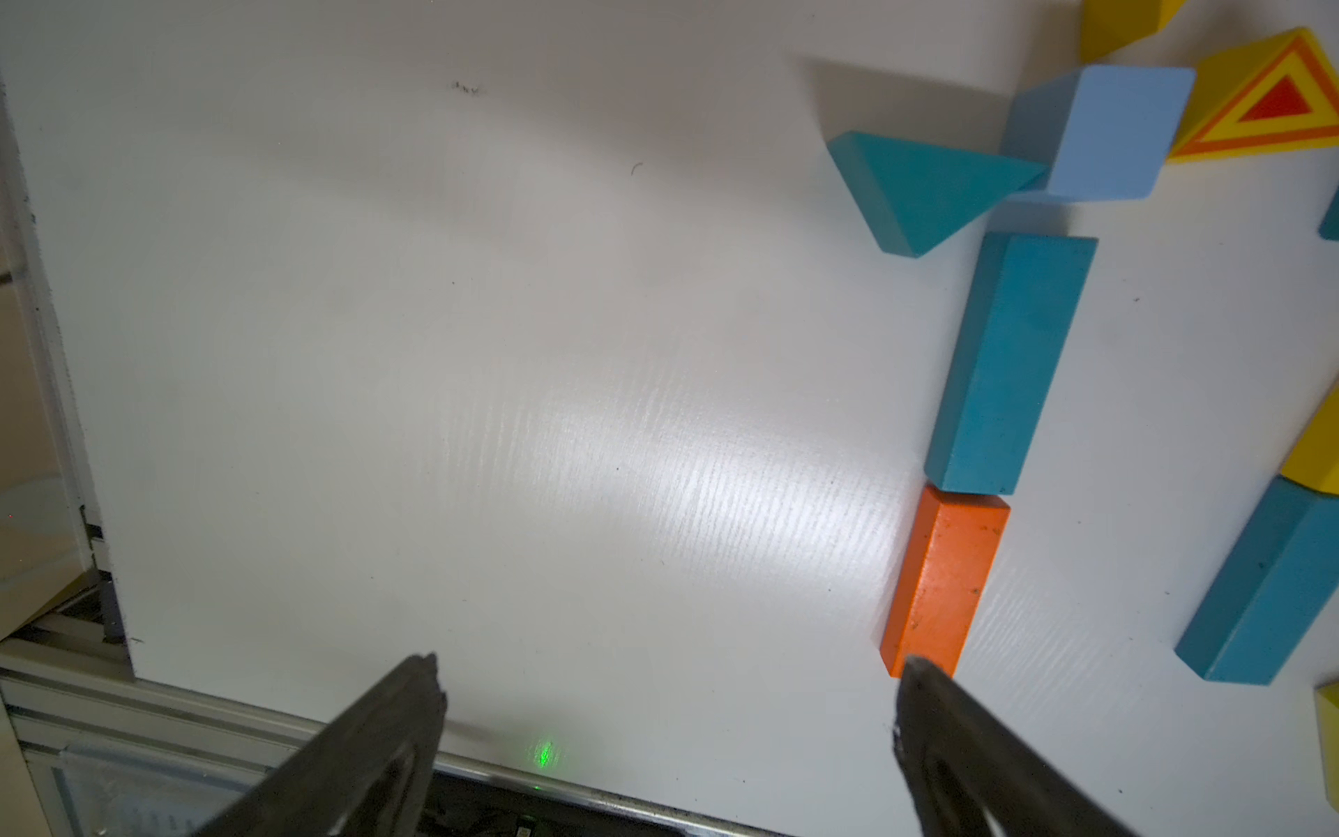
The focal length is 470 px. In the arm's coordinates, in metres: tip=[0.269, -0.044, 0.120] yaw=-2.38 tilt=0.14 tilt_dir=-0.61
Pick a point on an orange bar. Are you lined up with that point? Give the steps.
Orange bar: pixel (942, 579)
Going straight down, the gripper lands at: (676, 452)
Offset right in the image ~ 0.114 m
Offset up in the image ~ -0.048 m
Image right, in the arm's axes = (cos(yaw), sin(yaw)) = (cos(-2.38), sin(-2.38)) = (-0.724, -0.690)
Image up, in the arm's axes = (-sin(yaw), cos(yaw)) = (0.690, -0.724)
Move = offset right * image right + offset up * image up = 0.114 * (-0.724, -0.690) + (-0.048) * (0.690, -0.724) = (-0.116, -0.044) m
Target = tip + move = (0.269, -0.044) + (-0.116, -0.044) = (0.153, -0.088) m
Length of the move = sqrt((-0.116)**2 + (-0.044)**2) = 0.124 m
Lined up (within 0.02 m)? 0.124 >= 0.02, so no
